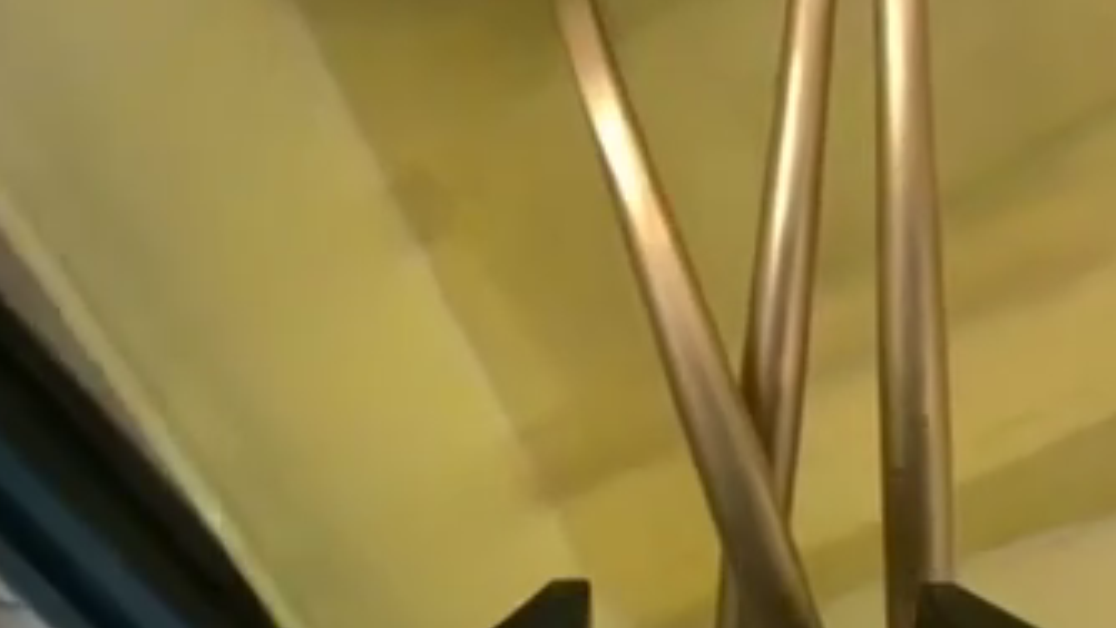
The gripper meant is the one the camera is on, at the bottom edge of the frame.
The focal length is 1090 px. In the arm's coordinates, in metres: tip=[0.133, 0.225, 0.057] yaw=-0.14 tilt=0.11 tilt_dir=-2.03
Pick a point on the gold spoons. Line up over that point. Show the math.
Gold spoons: pixel (756, 462)
Where the gripper would land: (755, 593)
Gap right in the image ≈ -0.001 m
Gap up in the image ≈ 0.011 m
Image right, in the arm's axes = (cos(yaw), sin(yaw)) = (cos(-0.14), sin(-0.14)) = (0.990, -0.140)
Image up, in the arm's axes = (-sin(yaw), cos(yaw)) = (0.140, 0.990)
Move = gap right × image right + gap up × image up = -0.001 × (0.990, -0.140) + 0.011 × (0.140, 0.990) = (0.001, 0.011) m
Target = tip + move = (0.133, 0.225) + (0.001, 0.011) = (0.134, 0.236) m
Distance to move = √(0.001² + 0.011²) = 0.011 m
Lined up before the move (within 0.02 m)? 0.011 < 0.02, so yes
